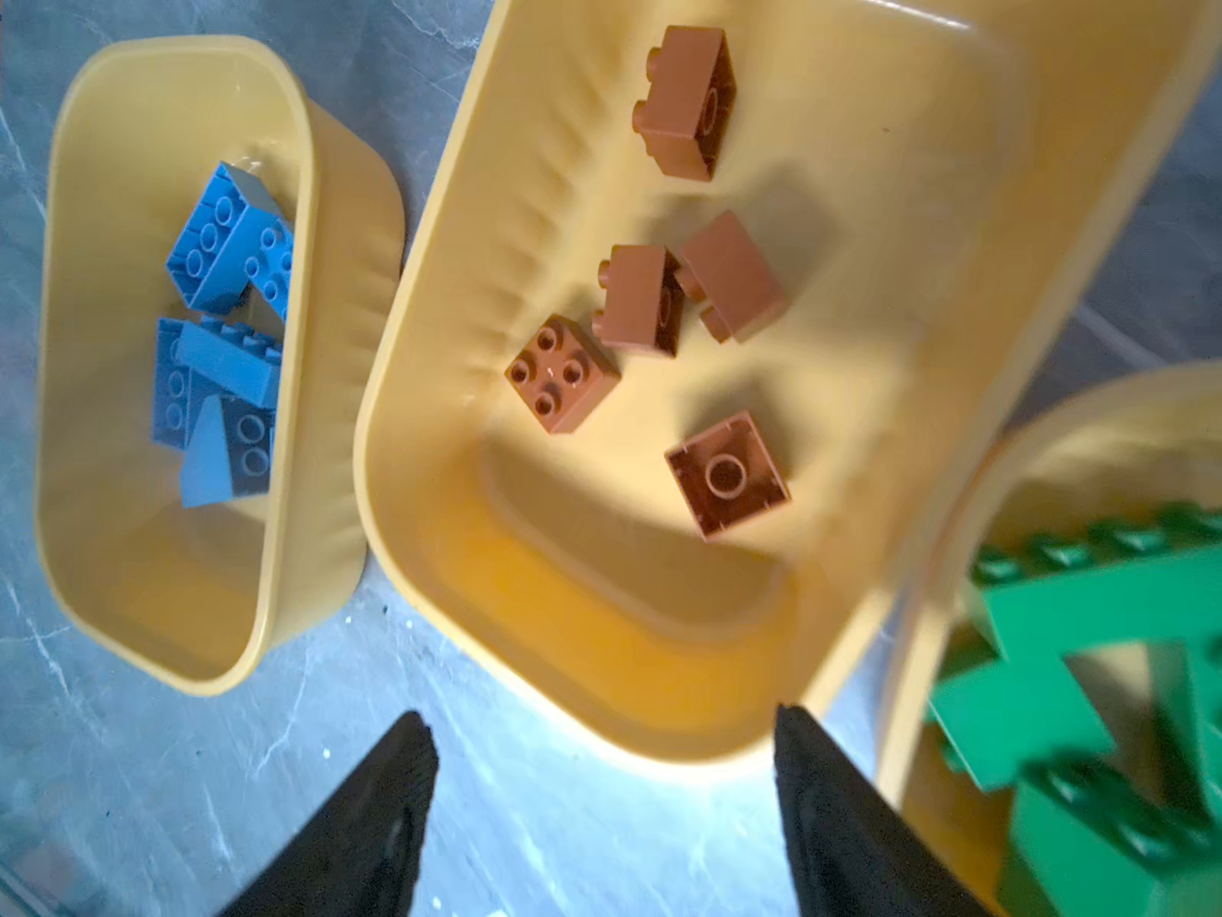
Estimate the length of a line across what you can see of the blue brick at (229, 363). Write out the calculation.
Actual size ≈ 3.1 cm
Edges: (219, 385), (249, 326)
Size in pixels = √((249 − 219)² + (385 − 326)²) = 66 px
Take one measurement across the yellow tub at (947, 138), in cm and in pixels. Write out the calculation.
Actual size ≈ 16.3 cm
Edges: (464, 96), (1002, 418)
Size in pixels = √((1002 − 464)² + (418 − 96)²) = 627 px
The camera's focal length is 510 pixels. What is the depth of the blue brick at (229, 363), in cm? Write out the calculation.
Distance = focal length × actual size / size in pixels = 510 × 3.1 / 66 = 24.0 cm
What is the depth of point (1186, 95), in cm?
9.8
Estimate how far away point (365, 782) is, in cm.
7.0
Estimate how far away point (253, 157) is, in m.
0.267
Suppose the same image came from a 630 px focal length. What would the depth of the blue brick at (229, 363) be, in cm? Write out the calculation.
Distance = focal length × actual size / size in pixels = 630 × 3.1 / 66 = 29.6 cm
